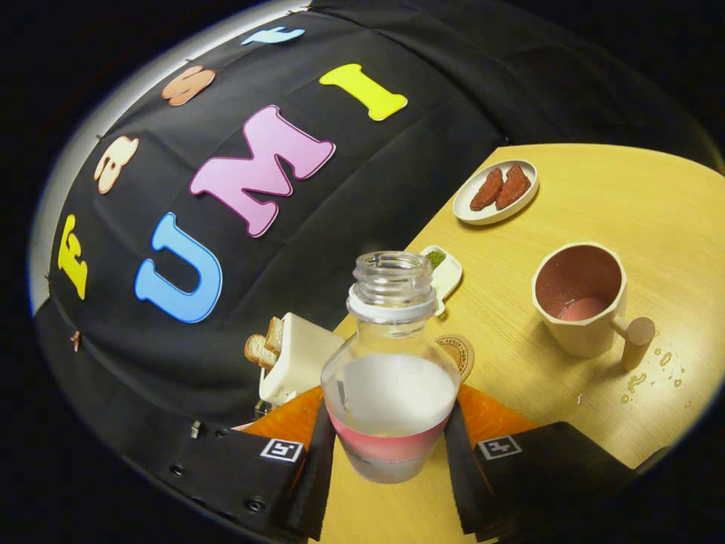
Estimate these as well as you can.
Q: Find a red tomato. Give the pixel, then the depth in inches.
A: The camera can't see the red tomato from here.
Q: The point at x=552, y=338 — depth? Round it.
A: Around 8 in.
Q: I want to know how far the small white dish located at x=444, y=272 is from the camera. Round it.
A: I'd estimate 17 in.
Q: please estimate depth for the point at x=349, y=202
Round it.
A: It's 26 in away.
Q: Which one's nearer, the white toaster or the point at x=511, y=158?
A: That's the white toaster.
